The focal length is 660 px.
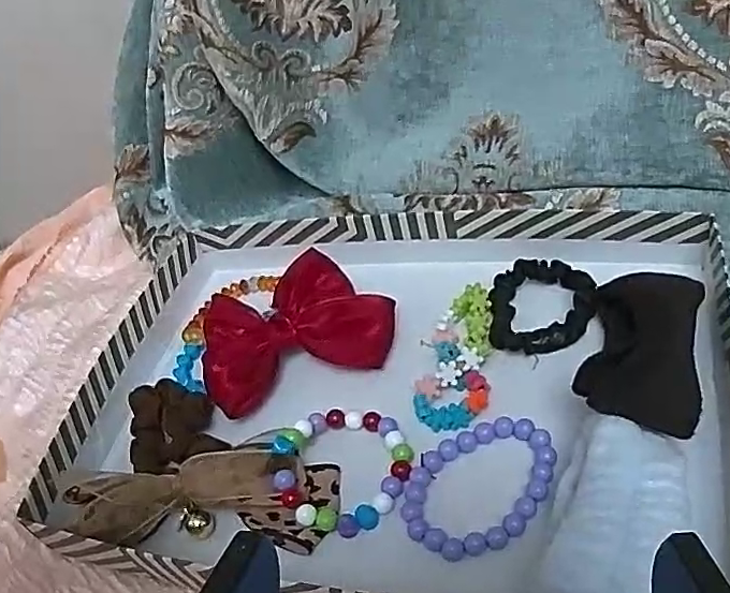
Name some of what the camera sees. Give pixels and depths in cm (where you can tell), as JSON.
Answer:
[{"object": "multicolour bead bracelet", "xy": [341, 465]}, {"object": "purple bead bracelet", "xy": [481, 489]}, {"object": "red bow", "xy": [295, 326], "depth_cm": 35.3}, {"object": "black bow", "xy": [638, 365], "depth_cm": 24.5}, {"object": "pale blue scrunchie", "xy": [627, 504], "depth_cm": 20.7}, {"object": "brown scrunchie", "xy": [164, 423], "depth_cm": 32.3}]

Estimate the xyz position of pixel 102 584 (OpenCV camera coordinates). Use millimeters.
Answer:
(-132, 134, 281)

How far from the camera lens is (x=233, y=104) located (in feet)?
1.496

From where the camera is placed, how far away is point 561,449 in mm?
274

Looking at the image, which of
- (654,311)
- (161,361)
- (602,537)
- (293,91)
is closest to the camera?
(602,537)

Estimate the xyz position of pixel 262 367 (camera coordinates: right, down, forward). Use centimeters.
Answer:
(-5.4, 3.6, 34.3)

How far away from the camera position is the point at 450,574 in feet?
0.799

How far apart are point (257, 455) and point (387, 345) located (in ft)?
0.311

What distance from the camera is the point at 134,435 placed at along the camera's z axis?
32.8 cm

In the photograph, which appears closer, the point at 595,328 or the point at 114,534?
the point at 114,534

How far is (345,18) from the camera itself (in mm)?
426

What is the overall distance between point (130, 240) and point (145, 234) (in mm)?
13

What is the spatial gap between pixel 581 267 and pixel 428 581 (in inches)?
7.77

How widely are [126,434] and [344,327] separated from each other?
0.139 m

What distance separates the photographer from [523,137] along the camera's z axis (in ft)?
1.276

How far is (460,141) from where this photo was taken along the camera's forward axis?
0.413 m

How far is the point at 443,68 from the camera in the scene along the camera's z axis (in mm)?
406

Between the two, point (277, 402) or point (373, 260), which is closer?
point (277, 402)
